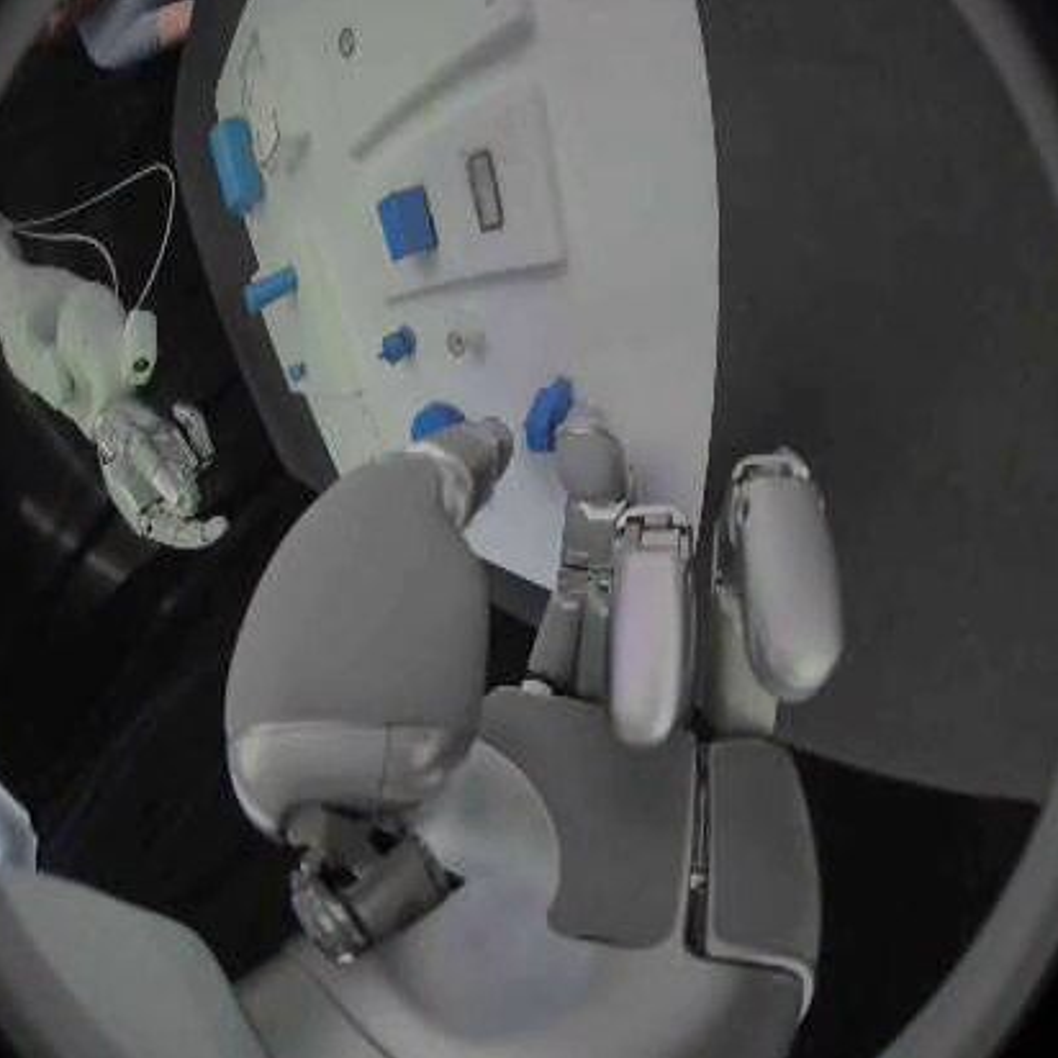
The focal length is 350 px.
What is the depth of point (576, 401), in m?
0.148
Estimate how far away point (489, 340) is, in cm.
15.9
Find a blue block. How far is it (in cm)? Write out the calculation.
Location: (404, 214)
Edge pixels: (398, 191), (415, 253)
Span in the image = √((415 − 398)² + (253 − 191)²) = 64 px
Actual span ≈ 2.2 cm
Distance = focal length × actual span ÷ span in the image = 350 × 2.2 ÷ 64 = 12.0 cm
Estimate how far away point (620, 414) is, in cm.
13.8
